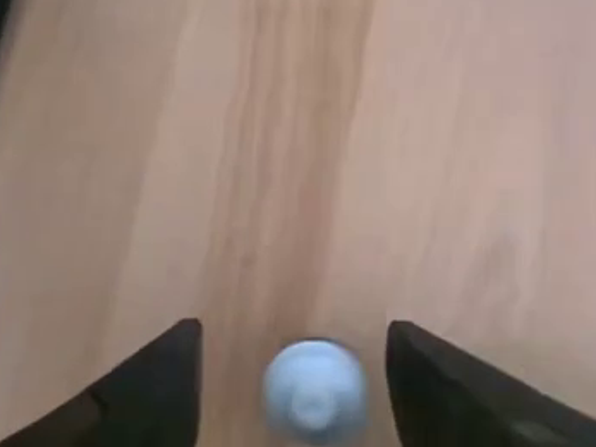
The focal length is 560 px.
What's the actual width across the white cap located at 313,394? No need to be exact.
18 mm
Can you tell how far the white cap located at 313,394 is from the camera? No need to be exact.
91 mm
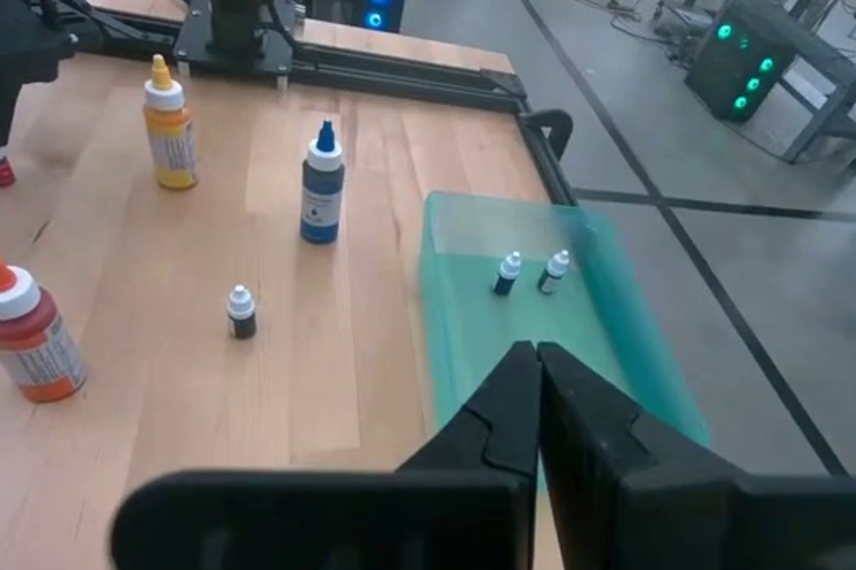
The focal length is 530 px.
What's the actual width across the blue bottle located at 322,181? No need to be exact.
33 mm
Can you tell how far the green tray located at 601,307 is from the camera? No need to be exact.
514 mm
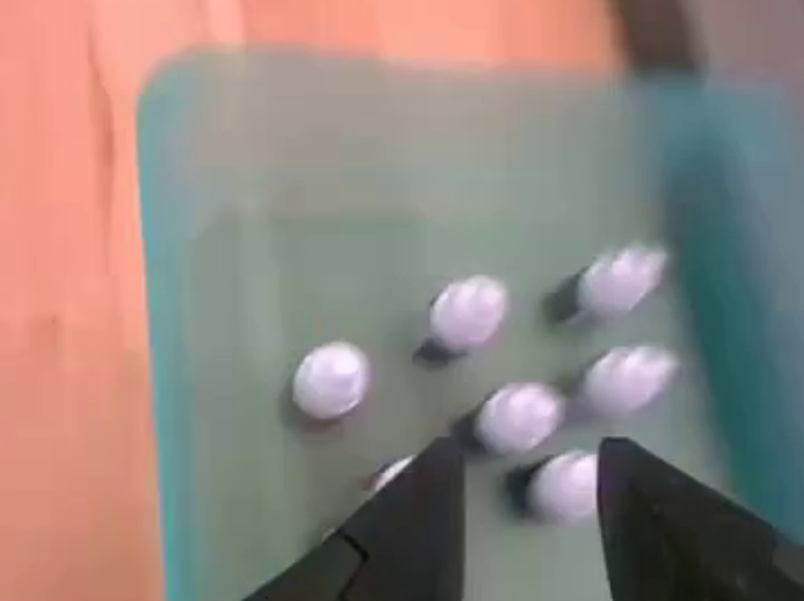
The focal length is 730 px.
What's the actual width across the food coloring located at 514,417? No need to be exact.
18 mm
Can you tell how far the food coloring located at 514,417 is from the camera? No need to be exact.
194 mm
